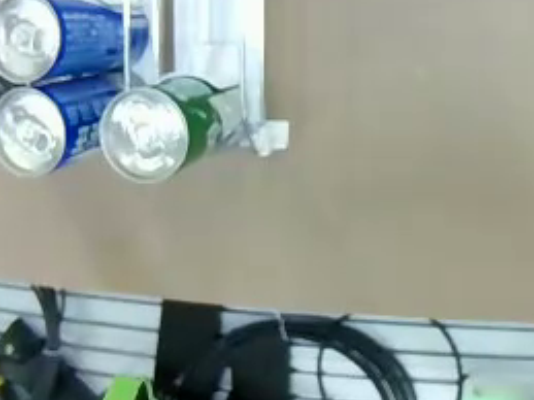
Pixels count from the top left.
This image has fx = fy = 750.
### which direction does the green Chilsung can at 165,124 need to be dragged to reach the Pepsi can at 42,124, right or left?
Left.

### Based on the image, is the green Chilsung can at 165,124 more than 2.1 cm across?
Yes.

